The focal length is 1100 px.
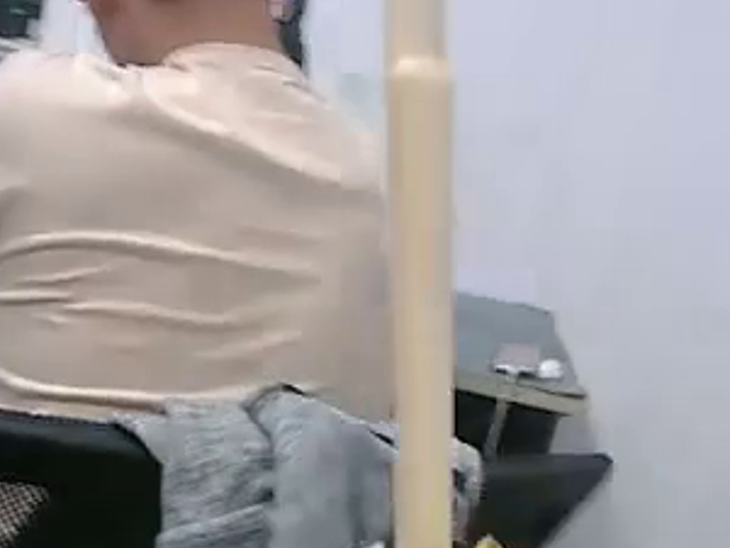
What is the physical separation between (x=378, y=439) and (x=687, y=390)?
53.82 inches

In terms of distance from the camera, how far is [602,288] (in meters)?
2.082

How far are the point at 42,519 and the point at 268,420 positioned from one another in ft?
0.410

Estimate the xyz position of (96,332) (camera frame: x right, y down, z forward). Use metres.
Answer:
(-0.191, 0.043, 0.814)

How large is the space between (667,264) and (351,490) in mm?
1476

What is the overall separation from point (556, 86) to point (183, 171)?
1.292 meters

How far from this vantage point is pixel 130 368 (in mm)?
813

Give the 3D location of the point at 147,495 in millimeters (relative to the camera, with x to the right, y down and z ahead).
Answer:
(-110, 112, 565)

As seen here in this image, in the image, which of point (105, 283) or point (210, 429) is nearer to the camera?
point (210, 429)

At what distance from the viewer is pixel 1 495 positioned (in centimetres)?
58.2

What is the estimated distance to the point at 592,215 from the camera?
225.6cm

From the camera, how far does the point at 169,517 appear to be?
565 millimetres

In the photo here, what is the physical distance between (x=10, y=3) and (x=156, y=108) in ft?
5.409

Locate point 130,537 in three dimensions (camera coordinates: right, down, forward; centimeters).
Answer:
(-12.1, 13.6, 57.6)

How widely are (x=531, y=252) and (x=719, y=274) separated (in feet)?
1.194

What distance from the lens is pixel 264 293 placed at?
2.721 feet

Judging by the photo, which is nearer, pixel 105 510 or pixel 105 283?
pixel 105 510

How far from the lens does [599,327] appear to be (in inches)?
81.45

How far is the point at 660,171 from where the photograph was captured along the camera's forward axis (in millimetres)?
1981

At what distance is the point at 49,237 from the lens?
82.6 cm
